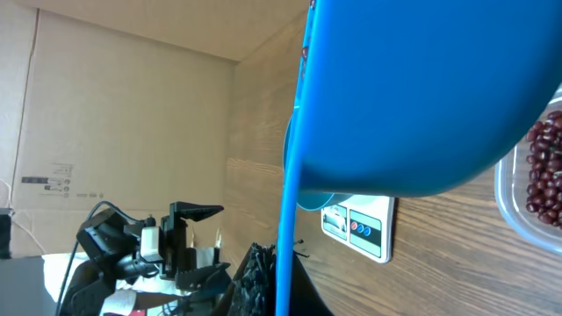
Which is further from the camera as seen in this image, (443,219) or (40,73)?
(40,73)

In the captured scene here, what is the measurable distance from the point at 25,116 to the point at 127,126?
28.2 cm

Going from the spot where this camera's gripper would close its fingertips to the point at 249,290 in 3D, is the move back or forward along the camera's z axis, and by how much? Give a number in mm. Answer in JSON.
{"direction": "back", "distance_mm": 31}

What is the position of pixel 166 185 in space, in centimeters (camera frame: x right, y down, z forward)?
(-42.9, 11.0, 108.8)

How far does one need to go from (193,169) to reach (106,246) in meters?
0.68

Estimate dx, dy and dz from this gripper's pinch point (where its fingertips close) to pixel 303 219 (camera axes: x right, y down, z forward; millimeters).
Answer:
(53, 99, 511)

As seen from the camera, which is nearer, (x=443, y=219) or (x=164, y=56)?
(x=443, y=219)

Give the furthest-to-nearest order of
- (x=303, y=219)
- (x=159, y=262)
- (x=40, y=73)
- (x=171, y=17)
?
(x=40, y=73) → (x=171, y=17) → (x=303, y=219) → (x=159, y=262)

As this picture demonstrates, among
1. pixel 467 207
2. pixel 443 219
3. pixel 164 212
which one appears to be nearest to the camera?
pixel 467 207

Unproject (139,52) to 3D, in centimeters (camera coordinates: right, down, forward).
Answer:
(-49.4, -37.1, 100.4)

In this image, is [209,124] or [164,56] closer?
[164,56]

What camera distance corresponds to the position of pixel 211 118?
114.8 cm

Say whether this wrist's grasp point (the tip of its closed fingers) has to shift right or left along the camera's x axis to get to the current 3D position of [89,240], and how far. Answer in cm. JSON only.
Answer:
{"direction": "left", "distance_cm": 30.3}

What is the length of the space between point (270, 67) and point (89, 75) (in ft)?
2.03

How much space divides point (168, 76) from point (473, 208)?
1038mm

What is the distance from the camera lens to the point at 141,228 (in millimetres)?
408

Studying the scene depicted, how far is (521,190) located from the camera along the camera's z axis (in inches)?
8.63

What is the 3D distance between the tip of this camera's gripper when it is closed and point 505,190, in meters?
0.21

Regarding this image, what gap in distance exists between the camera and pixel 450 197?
1.068 feet

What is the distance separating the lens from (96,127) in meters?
0.96

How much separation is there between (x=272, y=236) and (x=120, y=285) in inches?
14.06

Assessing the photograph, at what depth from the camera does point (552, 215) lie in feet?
0.68

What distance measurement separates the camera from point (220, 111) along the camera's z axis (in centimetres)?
116.3

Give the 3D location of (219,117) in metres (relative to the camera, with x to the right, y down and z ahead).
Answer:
(-0.242, -0.161, 1.161)

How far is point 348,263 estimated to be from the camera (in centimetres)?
47.1

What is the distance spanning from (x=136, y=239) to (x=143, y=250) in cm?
9.2

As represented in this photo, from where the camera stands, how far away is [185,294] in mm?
463
